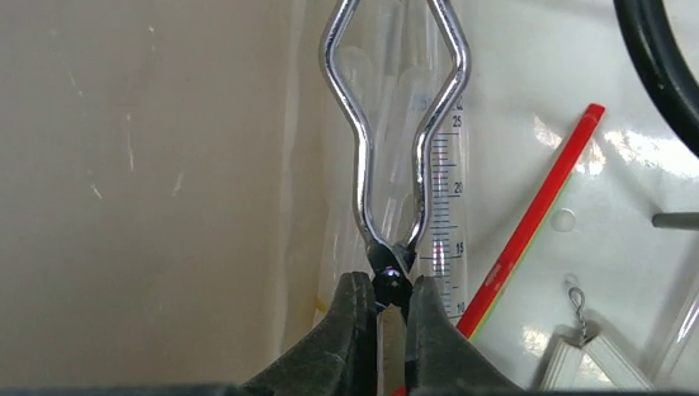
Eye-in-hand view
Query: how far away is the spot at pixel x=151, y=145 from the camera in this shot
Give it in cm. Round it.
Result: 11 cm
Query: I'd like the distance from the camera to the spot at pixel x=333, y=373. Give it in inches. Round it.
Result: 3 in
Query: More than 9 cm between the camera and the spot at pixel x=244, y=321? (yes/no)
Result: yes
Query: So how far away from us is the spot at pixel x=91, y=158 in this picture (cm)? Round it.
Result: 10 cm
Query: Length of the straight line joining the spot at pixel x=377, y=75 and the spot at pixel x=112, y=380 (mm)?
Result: 124 mm
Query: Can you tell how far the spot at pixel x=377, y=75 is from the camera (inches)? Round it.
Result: 7 in
